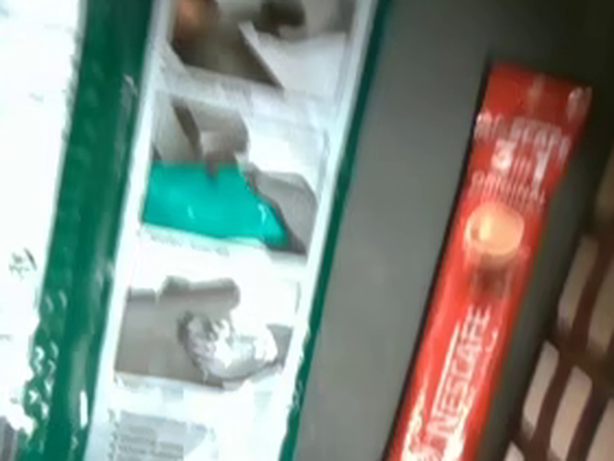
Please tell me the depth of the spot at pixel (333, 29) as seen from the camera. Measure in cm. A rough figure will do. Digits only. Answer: 22
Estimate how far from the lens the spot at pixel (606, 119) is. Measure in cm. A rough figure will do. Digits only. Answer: 22
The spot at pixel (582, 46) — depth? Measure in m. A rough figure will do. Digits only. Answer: 0.22
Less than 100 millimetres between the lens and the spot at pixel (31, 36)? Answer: nope
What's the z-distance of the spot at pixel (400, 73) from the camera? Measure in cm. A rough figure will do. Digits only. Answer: 23
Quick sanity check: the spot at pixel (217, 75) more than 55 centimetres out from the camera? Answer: nope
